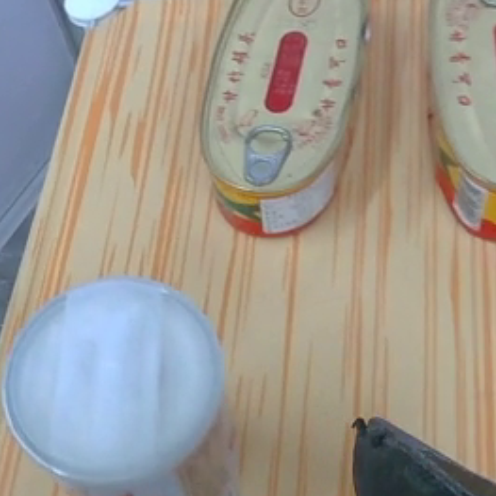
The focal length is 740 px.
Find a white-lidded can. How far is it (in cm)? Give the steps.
Location: (112, 391)
Opposite edges: (65, 487), (216, 336)
Apparent size = √((216 − 65)² + (487 − 336)²) = 214 px
Real size ≈ 6.1 cm
Depth = focal length × real size / apparent size = 740 × 6.1 / 214 = 21.1 cm
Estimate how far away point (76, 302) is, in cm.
22.5
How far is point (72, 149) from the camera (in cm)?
40.4
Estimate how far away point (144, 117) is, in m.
0.407
